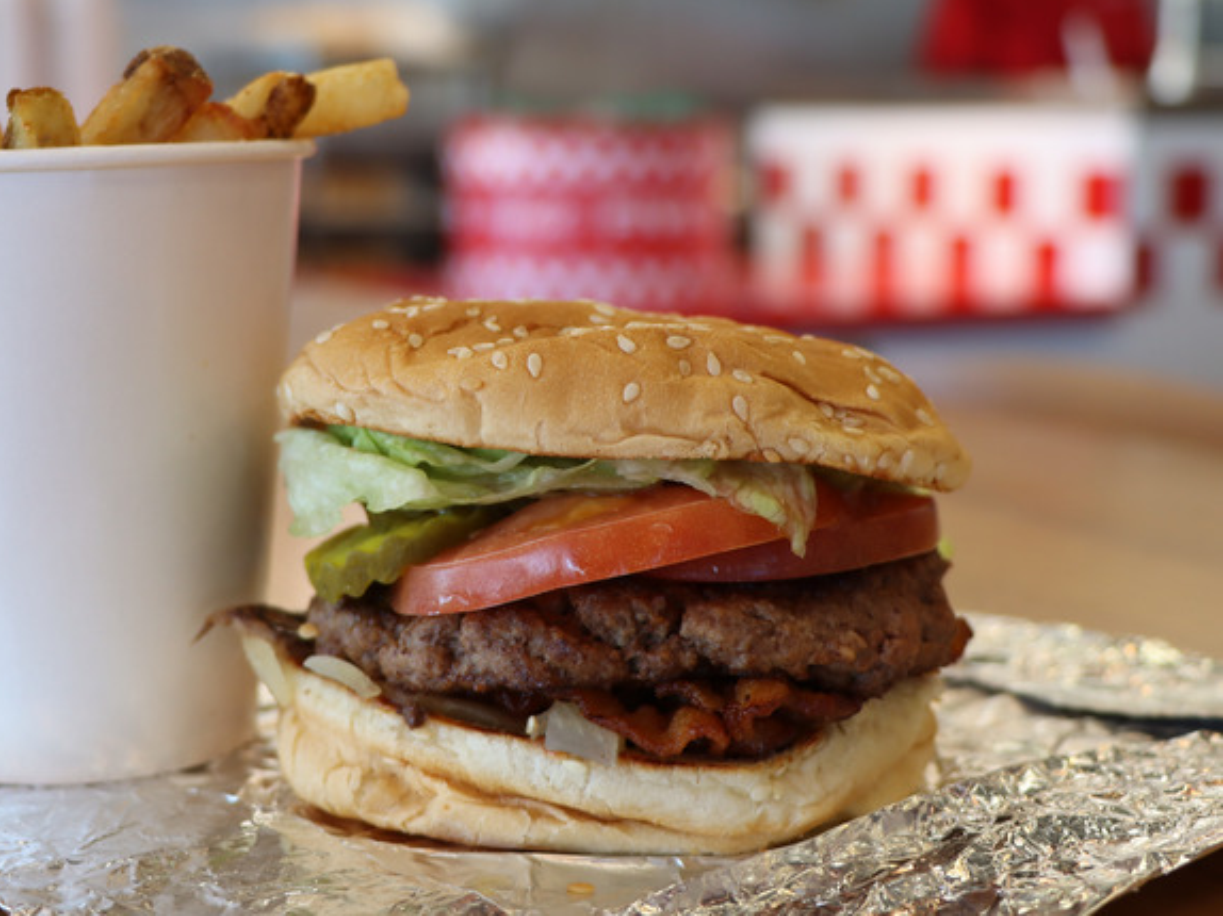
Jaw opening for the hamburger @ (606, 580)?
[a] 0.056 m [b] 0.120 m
b
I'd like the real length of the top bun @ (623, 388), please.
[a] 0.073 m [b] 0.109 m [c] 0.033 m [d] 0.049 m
b
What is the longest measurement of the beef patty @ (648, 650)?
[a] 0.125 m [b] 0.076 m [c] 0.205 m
a
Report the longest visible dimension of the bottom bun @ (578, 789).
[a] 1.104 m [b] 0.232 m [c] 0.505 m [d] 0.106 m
d
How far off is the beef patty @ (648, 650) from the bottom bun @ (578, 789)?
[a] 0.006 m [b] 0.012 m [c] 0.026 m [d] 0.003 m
c
